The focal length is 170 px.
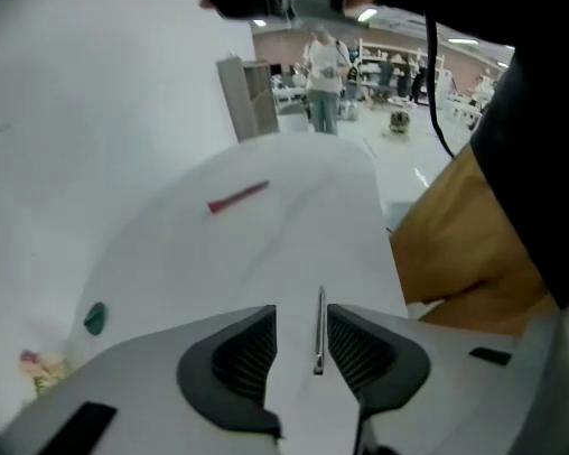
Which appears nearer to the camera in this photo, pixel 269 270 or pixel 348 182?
pixel 269 270

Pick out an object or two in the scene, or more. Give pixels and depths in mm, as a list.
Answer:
- pink stick (236, 197): 294 mm
- thin silver makeup stick (319, 330): 147 mm

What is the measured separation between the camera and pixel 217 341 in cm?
5.5

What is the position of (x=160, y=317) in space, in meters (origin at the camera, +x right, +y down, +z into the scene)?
(-0.156, 0.112, 0.174)

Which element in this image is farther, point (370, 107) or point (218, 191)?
point (370, 107)

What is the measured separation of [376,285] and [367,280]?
11 millimetres

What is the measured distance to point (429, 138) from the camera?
2224 millimetres

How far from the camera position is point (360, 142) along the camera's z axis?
2222 millimetres

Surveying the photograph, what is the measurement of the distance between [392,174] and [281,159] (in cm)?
191.3

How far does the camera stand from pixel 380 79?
2.482 meters

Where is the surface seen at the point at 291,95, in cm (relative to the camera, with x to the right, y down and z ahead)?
(9.8, -258.8, 280.9)

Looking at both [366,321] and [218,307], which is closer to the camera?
[366,321]

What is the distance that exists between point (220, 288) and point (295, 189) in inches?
7.65

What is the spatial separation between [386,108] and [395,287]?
456.5cm

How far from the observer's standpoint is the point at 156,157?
1.349ft

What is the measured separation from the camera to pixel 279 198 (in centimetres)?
28.0

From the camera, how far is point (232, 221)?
26.2cm

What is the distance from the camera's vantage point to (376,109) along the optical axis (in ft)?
10.377
